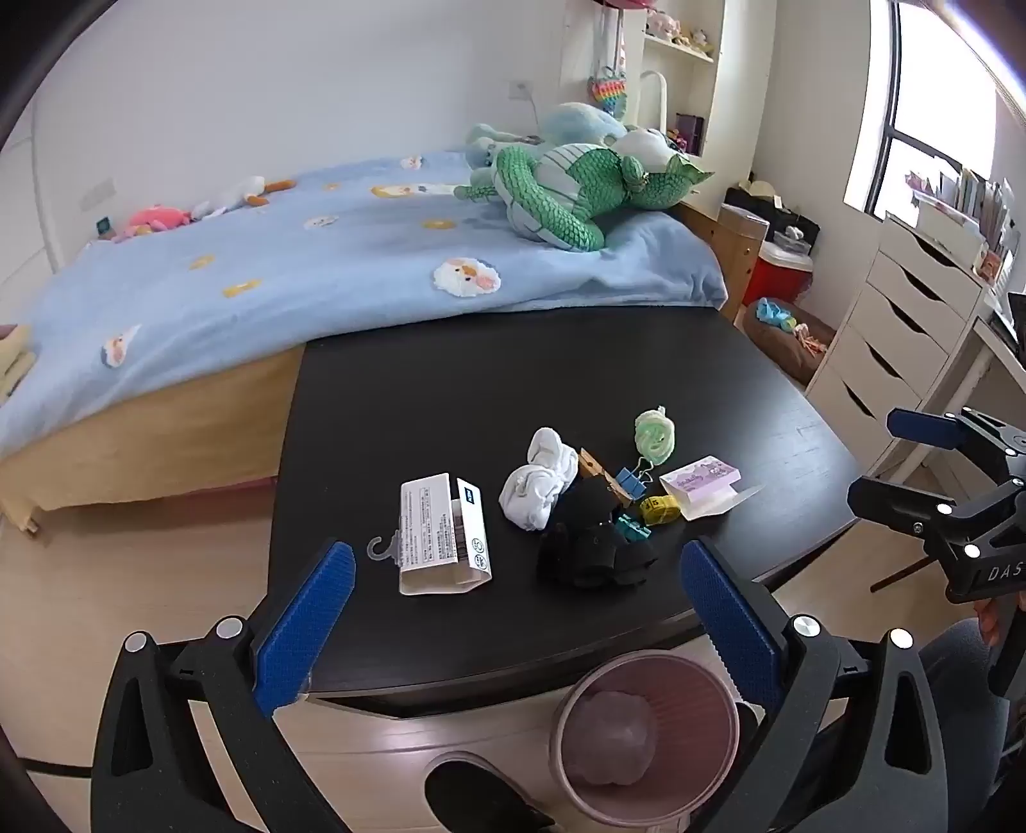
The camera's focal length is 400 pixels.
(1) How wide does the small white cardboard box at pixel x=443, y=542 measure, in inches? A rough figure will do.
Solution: 2
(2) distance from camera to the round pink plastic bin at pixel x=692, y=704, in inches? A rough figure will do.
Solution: 14
